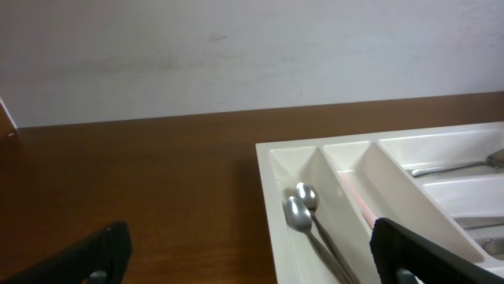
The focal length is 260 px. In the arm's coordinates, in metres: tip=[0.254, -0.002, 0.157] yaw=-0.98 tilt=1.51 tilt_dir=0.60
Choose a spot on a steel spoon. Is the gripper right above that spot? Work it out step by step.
Steel spoon: at (307, 194)
Going straight down, the gripper lands: below the image
Gap right in the image ≈ 0.061 m
Gap up in the image ≈ 0.183 m
Image right, in the arm's axes = (cos(yaw), sin(yaw)) = (cos(-0.98), sin(-0.98)) = (0.557, -0.830)
Image up, in the arm's axes = (-sin(yaw), cos(yaw)) = (0.830, 0.557)
Move = gap right × image right + gap up × image up = 0.061 × (0.557, -0.830) + 0.183 × (0.830, 0.557) = (0.186, 0.051) m
Goal = tip + move = (0.254, -0.002) + (0.186, 0.051) = (0.440, 0.049) m
Distance to move = √(0.186² + 0.051²) = 0.193 m
Lined up (within 0.02 m)? 0.193 ≥ 0.02, so no
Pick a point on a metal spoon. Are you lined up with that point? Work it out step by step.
Metal spoon: at (438, 170)
Going straight down, the gripper lands: below the image
Gap right in the image ≈ 0.270 m
Gap up in the image ≈ 0.246 m
Image right, in the arm's axes = (cos(yaw), sin(yaw)) = (cos(-0.98), sin(-0.98)) = (0.557, -0.830)
Image up, in the arm's axes = (-sin(yaw), cos(yaw)) = (0.830, 0.557)
Move = gap right × image right + gap up × image up = 0.270 × (0.557, -0.830) + 0.246 × (0.830, 0.557) = (0.355, -0.087) m
Goal = tip + move = (0.254, -0.002) + (0.355, -0.087) = (0.609, -0.089) m
Distance to move = √(0.355² + (-0.087)²) = 0.366 m
Lined up (within 0.02 m)? 0.366 ≥ 0.02, so no
